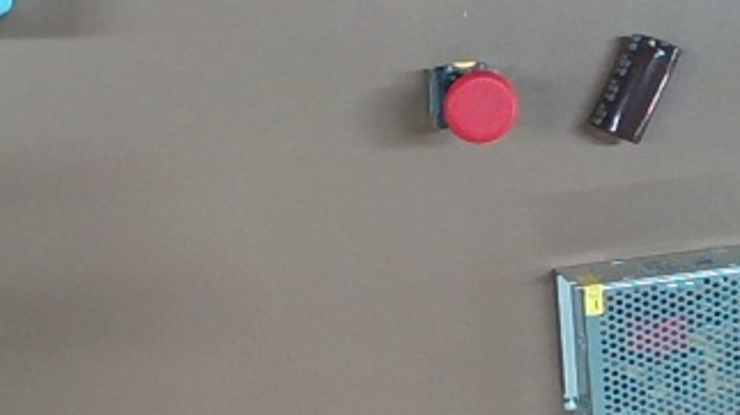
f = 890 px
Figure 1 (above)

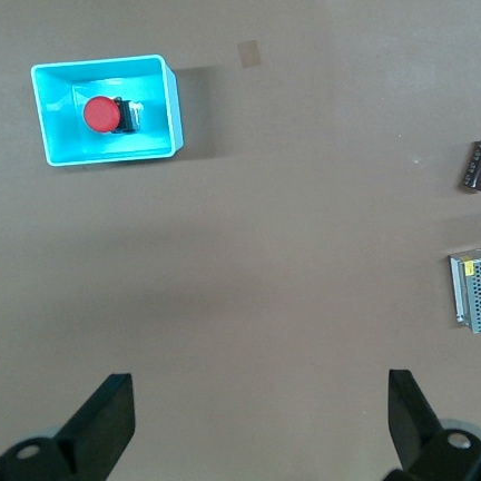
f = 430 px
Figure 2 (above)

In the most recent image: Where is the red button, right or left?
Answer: left
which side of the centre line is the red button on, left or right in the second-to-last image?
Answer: right
